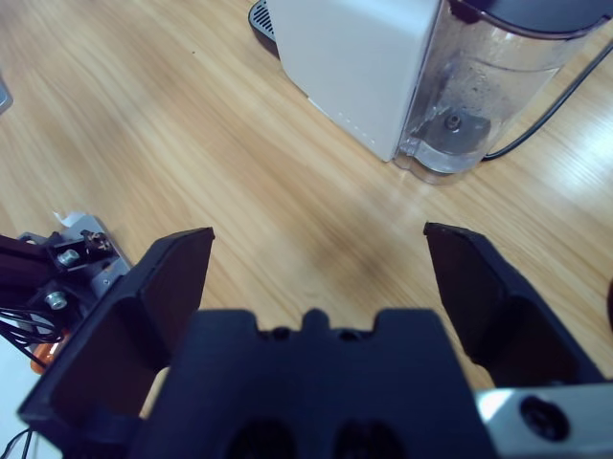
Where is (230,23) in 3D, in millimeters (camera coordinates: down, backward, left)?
(-296, -379, 114)

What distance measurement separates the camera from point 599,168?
0.910ft

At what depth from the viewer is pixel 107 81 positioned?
374 mm

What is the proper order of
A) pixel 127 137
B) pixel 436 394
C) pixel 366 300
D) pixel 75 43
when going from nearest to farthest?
pixel 436 394 < pixel 366 300 < pixel 127 137 < pixel 75 43

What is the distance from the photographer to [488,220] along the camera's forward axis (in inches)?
10.86

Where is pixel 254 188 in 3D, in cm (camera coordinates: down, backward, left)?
(-5.9, -30.9, 6.6)

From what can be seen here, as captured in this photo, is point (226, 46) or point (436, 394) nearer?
point (436, 394)

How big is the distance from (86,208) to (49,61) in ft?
0.891

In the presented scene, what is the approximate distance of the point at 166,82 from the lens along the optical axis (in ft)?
1.189

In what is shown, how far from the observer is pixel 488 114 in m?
0.191

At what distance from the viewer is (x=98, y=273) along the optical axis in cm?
28.8

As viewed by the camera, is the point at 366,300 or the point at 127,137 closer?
the point at 366,300

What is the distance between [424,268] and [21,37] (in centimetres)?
69.7

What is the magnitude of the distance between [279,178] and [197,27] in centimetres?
26.5

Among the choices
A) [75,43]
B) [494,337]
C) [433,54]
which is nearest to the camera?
[494,337]

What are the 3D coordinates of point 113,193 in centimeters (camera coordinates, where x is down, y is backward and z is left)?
(-5.7, -32.6, 23.1)

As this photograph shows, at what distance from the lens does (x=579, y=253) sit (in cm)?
25.9

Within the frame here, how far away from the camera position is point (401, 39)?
17.3cm

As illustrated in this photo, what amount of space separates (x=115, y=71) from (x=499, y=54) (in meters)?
0.452

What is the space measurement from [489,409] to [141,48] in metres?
0.521

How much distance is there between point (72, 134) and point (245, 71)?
235mm

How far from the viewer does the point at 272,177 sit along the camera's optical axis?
31.1 centimetres

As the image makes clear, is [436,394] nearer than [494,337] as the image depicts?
Yes
